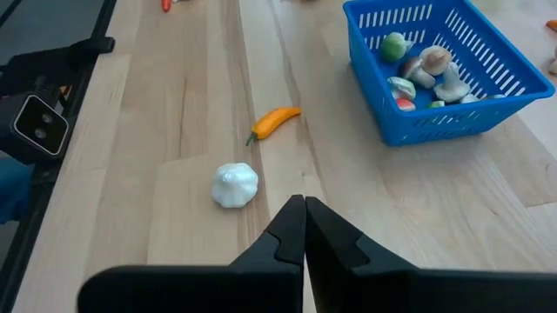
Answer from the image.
(1) Reading the image line by line, starting at the top like a page of text, which of the garlic bulb or the orange pepper at x=271, y=122 comes later?
Solution: the garlic bulb
(2) Printing this photo line by line beginning at the top, would the garlic bulb start printing later than the orange pepper at x=271, y=122?
Solution: yes
